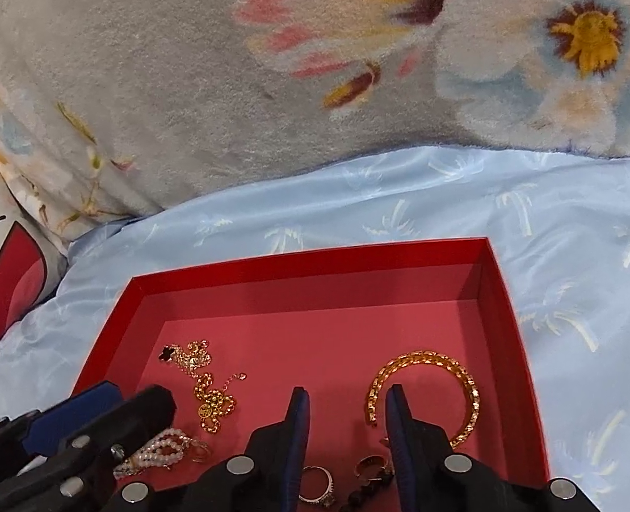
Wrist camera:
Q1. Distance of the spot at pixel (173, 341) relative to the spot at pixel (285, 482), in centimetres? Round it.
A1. ~20 centimeters

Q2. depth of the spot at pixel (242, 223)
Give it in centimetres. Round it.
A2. ~31 centimeters

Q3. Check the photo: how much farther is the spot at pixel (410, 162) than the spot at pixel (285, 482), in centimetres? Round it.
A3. ~21 centimeters

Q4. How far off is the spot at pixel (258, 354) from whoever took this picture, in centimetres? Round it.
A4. ~21 centimeters

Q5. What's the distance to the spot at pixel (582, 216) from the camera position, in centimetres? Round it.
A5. ~20 centimeters

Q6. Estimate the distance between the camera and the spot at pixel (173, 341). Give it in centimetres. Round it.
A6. ~24 centimeters

